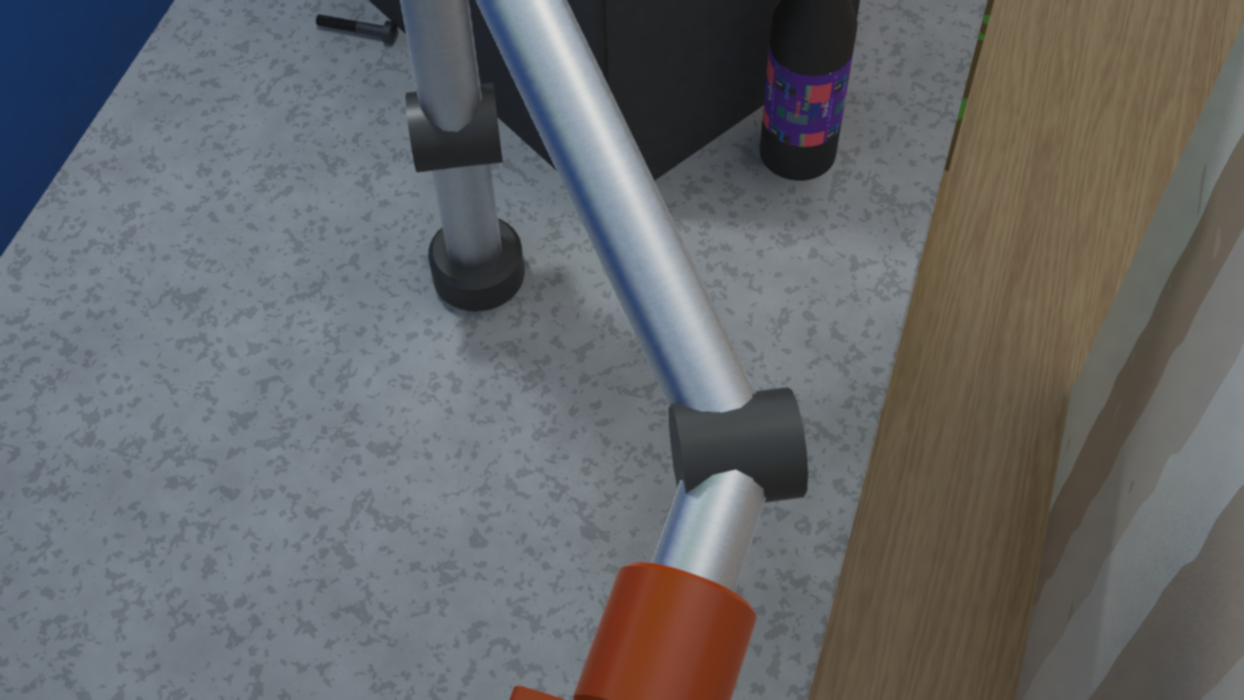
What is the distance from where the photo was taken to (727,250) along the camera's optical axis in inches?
42.94

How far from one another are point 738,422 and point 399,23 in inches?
26.56

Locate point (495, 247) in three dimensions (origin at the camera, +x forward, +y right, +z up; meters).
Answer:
(1.033, -0.090, 0.072)

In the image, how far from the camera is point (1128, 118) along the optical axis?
6.945ft

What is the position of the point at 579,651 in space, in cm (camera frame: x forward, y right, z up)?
(92.1, -2.7, -19.0)

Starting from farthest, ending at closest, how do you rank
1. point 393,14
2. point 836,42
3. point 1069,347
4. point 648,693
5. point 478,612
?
point 1069,347, point 393,14, point 836,42, point 478,612, point 648,693

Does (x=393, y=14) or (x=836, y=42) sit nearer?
(x=836, y=42)

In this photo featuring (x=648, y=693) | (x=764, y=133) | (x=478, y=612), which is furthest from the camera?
(x=764, y=133)

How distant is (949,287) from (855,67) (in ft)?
2.70

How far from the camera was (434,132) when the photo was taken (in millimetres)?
918

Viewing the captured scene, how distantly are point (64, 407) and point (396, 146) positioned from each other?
0.32 m

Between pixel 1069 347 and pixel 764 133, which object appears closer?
pixel 764 133

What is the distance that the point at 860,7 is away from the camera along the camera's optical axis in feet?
4.02

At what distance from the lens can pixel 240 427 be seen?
3.325 ft

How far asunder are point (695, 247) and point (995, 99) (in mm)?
1193

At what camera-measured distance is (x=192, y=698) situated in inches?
35.76

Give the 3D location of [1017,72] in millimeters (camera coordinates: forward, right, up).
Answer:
(2168, 586, 411)

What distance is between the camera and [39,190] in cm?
135.5

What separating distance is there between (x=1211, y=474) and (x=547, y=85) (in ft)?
1.92

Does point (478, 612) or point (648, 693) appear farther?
point (478, 612)

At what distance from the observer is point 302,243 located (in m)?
1.10

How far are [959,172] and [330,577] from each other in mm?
1358

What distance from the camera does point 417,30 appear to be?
0.86 metres
